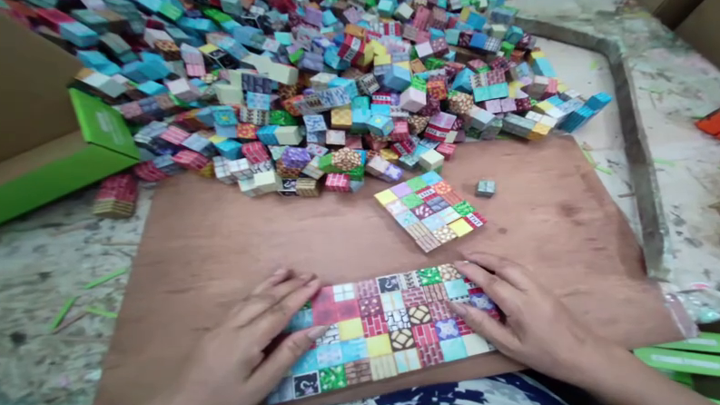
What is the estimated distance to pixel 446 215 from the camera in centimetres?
29.7

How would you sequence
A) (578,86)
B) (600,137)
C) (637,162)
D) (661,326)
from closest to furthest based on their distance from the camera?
(661,326) < (637,162) < (600,137) < (578,86)

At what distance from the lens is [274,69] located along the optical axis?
32.3 cm

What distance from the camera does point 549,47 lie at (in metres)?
0.475

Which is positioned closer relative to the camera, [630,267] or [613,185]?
[630,267]

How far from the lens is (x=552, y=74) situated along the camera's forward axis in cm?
40.7

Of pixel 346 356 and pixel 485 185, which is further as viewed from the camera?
pixel 485 185

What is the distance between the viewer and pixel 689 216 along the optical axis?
0.922 ft

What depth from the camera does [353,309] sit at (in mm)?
264

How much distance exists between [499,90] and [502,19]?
357mm

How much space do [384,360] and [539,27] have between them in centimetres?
70.3

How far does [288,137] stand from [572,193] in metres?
0.349

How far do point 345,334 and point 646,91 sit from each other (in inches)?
25.29

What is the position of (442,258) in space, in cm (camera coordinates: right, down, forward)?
(8.7, 7.9, 29.2)

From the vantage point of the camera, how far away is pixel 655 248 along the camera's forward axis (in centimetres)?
24.5

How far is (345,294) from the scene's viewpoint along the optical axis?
0.892ft

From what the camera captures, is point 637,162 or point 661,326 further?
point 637,162

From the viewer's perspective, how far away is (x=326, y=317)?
0.865 ft

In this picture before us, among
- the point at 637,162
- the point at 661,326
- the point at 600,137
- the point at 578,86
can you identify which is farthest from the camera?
the point at 578,86

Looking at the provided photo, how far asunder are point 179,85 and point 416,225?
12.95 inches

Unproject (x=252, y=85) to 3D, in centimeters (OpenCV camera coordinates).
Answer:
(-10.3, -15.5, 31.9)

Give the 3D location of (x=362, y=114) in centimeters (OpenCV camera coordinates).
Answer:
(0.6, -12.2, 31.0)

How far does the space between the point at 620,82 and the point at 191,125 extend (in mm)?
617
